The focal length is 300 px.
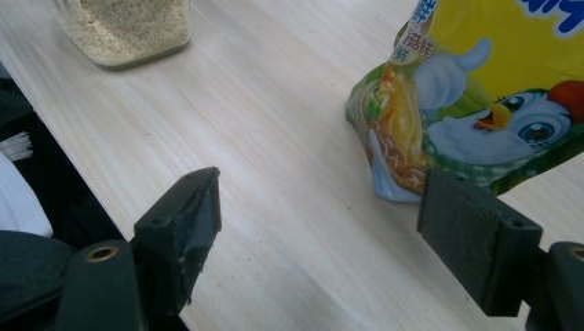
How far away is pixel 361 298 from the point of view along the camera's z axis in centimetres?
14.5

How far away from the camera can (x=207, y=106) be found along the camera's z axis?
0.629 feet

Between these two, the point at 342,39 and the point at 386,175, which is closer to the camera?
the point at 386,175

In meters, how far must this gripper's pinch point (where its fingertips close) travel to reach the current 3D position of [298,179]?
0.063

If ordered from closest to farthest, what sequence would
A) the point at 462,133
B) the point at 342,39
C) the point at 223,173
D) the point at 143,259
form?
the point at 143,259 < the point at 462,133 < the point at 223,173 < the point at 342,39

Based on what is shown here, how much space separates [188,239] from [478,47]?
4.79 inches

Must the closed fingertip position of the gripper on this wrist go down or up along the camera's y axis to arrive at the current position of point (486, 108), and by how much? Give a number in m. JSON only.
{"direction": "up", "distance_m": 0.029}

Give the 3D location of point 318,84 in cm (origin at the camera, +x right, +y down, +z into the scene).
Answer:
(2.1, -6.1, 22.7)

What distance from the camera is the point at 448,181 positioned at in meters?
0.088

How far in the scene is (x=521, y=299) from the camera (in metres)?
0.070

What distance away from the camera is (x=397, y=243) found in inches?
6.52

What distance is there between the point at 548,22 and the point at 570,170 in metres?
0.199

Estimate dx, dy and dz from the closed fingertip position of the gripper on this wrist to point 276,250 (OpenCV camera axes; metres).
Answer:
(-0.016, 0.036, 0.037)

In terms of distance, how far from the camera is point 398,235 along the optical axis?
169mm

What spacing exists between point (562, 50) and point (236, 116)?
0.156 meters

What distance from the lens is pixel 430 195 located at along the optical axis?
0.315 feet

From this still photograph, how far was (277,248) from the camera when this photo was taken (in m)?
0.150

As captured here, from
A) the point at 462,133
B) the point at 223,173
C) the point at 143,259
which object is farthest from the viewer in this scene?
the point at 223,173

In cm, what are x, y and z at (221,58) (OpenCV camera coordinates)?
(-5.2, -7.9, 22.1)

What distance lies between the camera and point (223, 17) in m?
0.253

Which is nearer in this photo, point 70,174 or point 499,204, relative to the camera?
point 499,204

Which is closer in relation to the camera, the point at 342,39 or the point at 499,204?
the point at 499,204

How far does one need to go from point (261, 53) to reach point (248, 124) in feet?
0.251

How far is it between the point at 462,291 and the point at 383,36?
0.760 ft

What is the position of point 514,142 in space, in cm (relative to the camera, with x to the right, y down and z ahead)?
(8.6, -0.9, 11.5)

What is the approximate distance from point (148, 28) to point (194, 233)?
17.7 centimetres

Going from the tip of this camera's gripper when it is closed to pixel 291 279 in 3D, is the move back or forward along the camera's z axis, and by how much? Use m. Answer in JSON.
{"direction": "forward", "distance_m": 0.031}
